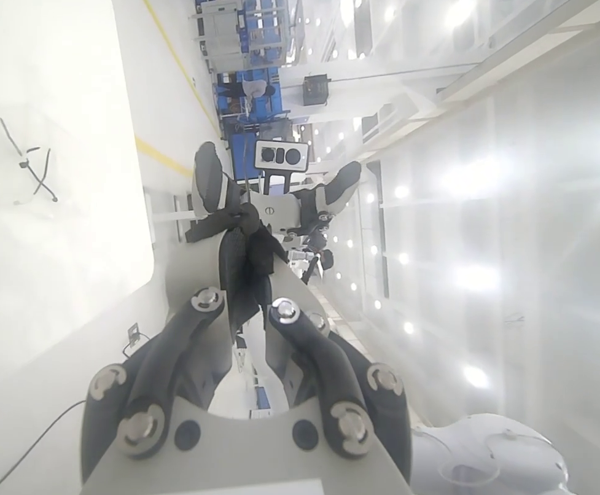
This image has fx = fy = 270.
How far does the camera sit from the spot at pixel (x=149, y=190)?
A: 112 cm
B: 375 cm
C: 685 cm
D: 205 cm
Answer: D
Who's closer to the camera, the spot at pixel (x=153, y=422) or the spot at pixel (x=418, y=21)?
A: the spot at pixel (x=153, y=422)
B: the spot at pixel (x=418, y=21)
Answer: A
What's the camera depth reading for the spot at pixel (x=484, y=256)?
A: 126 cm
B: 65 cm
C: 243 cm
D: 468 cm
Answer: D
